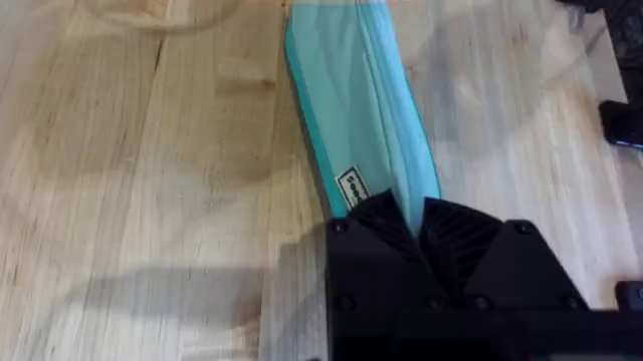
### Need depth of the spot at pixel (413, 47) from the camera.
13.4 inches

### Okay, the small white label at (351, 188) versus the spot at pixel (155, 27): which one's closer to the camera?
The small white label at (351, 188)

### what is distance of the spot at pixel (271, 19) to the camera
12.4 inches

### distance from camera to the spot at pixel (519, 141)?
13.1 inches

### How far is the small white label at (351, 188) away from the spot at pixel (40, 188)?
7.8 inches

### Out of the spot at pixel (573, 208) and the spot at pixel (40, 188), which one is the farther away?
The spot at pixel (573, 208)

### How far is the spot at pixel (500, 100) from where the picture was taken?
13.5 inches

